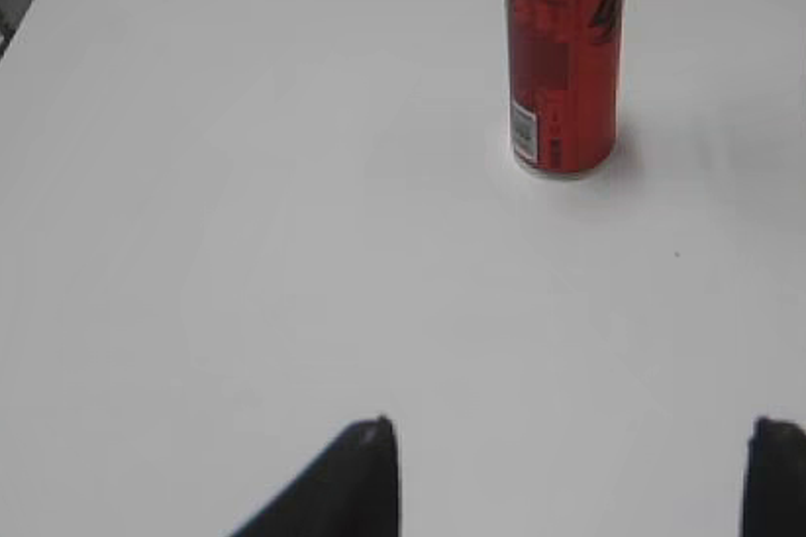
Please estimate how far the can lies ahead of the gripper tips along its pointing axis. No need to be exact.
33 cm
